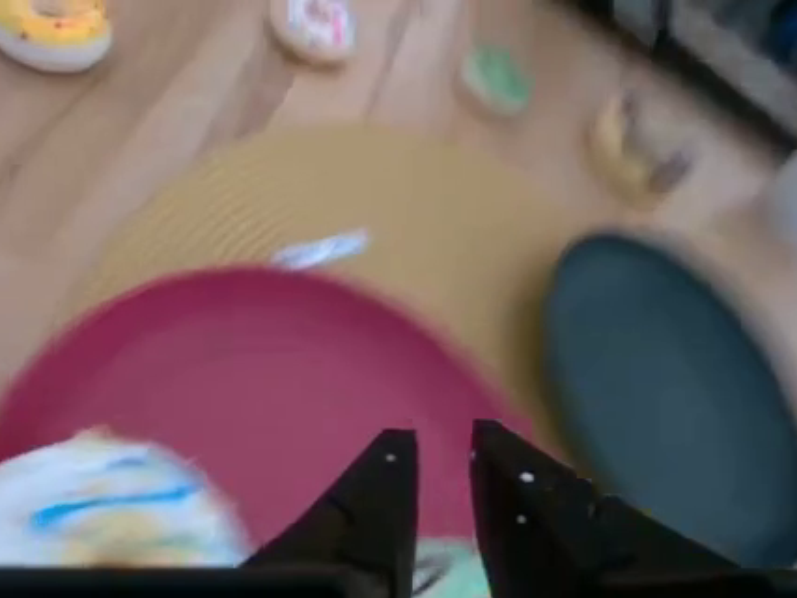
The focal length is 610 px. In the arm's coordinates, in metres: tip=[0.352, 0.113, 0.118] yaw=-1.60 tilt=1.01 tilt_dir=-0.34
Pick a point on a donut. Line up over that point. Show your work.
Donut: pixel (53, 34)
Going straight down, the gripper lands at: (263, 568)
Gap right in the image ≈ -0.116 m
Gap up in the image ≈ 0.188 m
Image right, in the arm's axes = (cos(yaw), sin(yaw)) = (cos(-1.60), sin(-1.60)) = (-0.029, -1.000)
Image up, in the arm's axes = (-sin(yaw), cos(yaw)) = (1.000, -0.029)
Move = gap right × image right + gap up × image up = -0.116 × (-0.029, -1.000) + 0.188 × (1.000, -0.029) = (0.191, 0.111) m
New position = tip + move = (0.352, 0.113) + (0.191, 0.111) = (0.543, 0.224) m
Distance to move = √(0.191² + 0.111²) = 0.221 m
Already lined up (within 0.02 m)? 0.221 ≥ 0.02, so no
